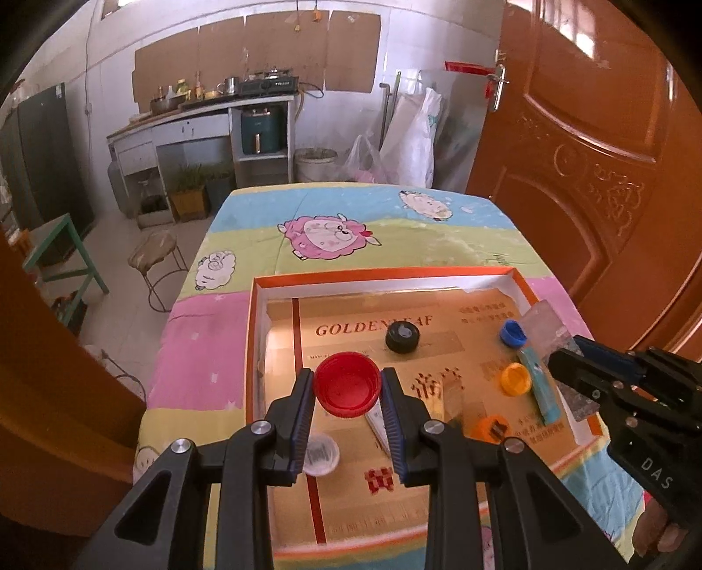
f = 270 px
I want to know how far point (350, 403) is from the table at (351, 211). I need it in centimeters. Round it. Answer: about 34 cm
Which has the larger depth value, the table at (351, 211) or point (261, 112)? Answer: point (261, 112)
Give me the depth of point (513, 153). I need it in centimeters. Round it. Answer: about 63 cm
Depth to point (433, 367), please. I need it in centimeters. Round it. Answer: about 22 cm
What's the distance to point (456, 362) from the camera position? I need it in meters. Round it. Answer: about 0.22 m
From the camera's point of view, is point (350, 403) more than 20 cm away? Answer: no
